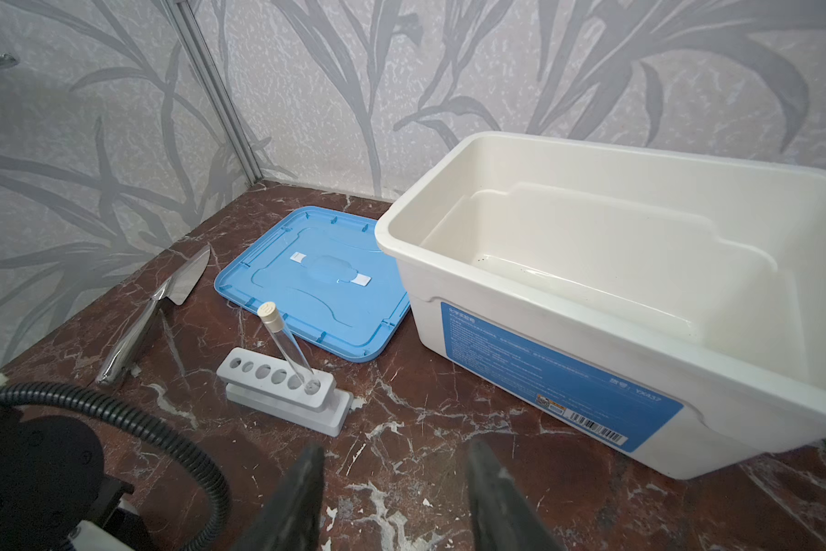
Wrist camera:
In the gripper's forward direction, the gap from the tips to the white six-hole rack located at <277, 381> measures 201 mm.
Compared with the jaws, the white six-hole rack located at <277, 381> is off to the left.
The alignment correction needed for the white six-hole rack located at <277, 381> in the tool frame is 124 mm to the left and 166 mm down.
